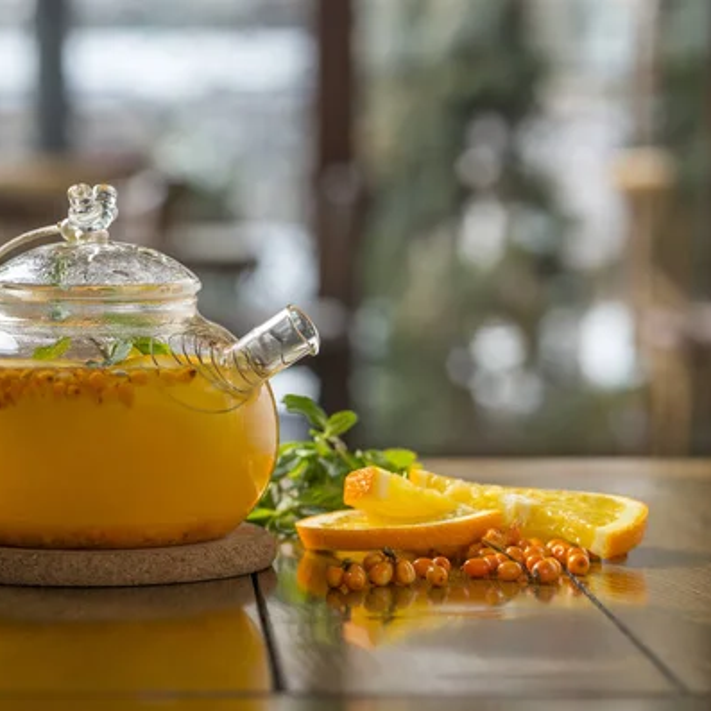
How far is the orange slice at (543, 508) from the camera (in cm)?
94.0
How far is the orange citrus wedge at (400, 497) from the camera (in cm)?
91.0
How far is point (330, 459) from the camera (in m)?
0.995
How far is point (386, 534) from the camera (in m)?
0.904
